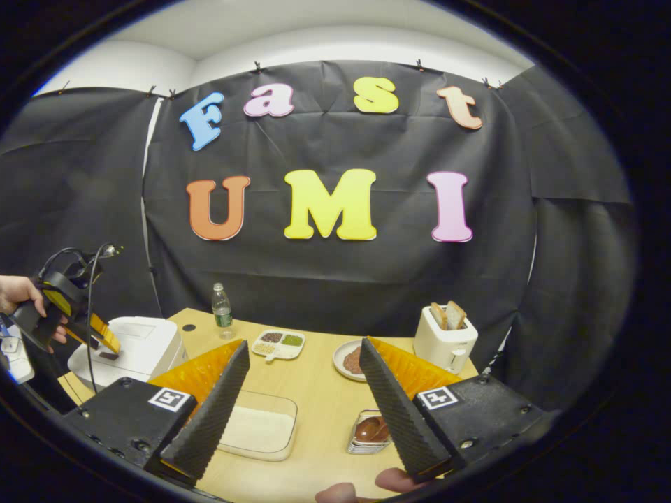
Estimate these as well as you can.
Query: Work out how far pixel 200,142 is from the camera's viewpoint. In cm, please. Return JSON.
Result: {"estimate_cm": 78.9}
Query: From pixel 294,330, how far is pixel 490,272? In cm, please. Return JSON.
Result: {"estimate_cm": 84.1}
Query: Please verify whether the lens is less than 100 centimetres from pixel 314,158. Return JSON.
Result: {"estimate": true}
